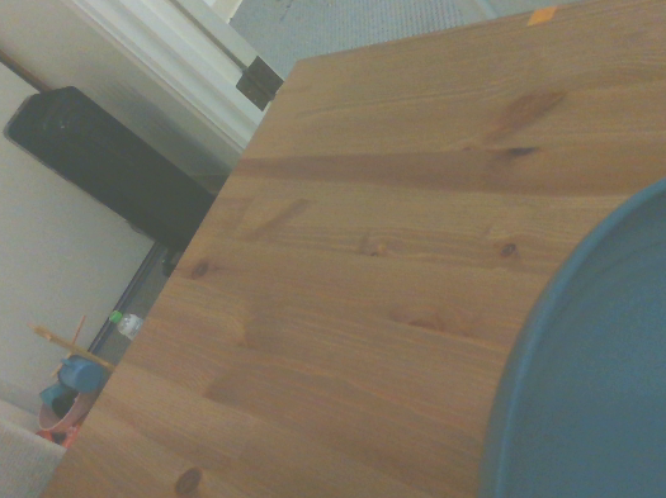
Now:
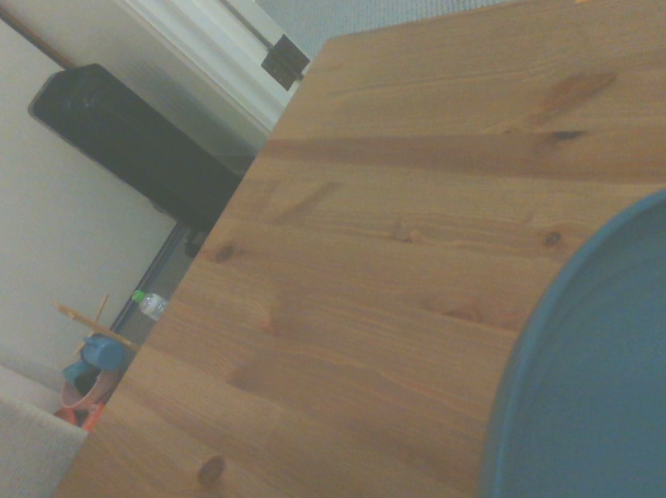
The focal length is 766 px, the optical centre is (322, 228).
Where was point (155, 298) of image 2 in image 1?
[133, 318]
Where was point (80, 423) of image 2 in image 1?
[58, 443]
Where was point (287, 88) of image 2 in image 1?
[262, 108]
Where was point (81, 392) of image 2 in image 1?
[59, 414]
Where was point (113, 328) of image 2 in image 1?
[91, 350]
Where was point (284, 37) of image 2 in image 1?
[258, 59]
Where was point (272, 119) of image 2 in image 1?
[246, 139]
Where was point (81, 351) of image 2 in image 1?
[59, 373]
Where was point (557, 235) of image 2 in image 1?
[513, 246]
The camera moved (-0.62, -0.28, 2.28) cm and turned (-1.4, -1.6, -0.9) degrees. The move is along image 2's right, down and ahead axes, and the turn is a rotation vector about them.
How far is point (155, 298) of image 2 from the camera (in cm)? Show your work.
Same point in image 1: (133, 318)
Lens distortion: small
Corrected for the turn = (133, 318) rotated by (1.4, 1.6, 0.9) degrees = (155, 296)
Parallax in y = 296 - 298 = -2 px, too small to triangulate
Estimated depth ≈ 220.1 cm
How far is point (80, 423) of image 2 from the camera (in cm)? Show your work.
Same point in image 1: (58, 443)
Lens distortion: small
Corrected for the turn = (58, 443) rotated by (1.4, 1.6, 0.9) degrees = (80, 417)
Parallax in y = 417 - 423 = -6 px, too small to triangulate
Estimated depth ≈ 227.9 cm
